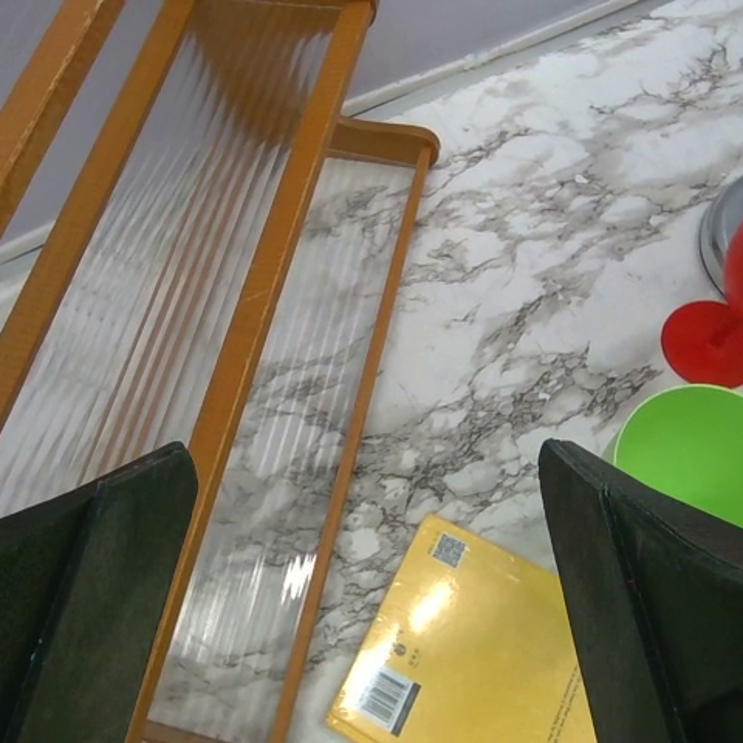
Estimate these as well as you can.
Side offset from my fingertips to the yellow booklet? Maybe 5.3 cm right.
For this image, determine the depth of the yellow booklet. Around 38.4 cm.
